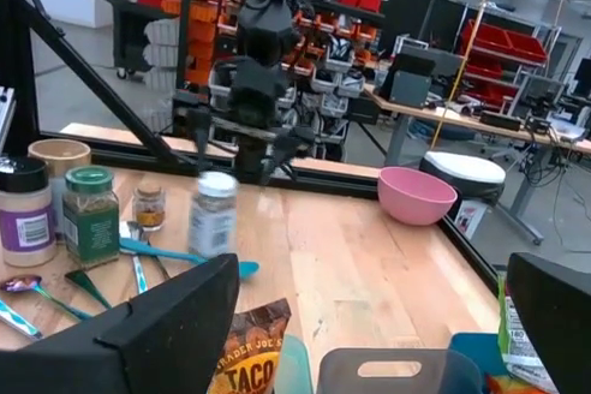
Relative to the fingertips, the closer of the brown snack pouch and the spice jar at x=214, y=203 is the brown snack pouch.
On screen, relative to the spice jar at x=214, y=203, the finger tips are lower.
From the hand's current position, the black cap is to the left.
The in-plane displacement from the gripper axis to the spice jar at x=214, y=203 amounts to 6.1 inches to the left and 4.4 inches down.
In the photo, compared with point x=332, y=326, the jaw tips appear higher.
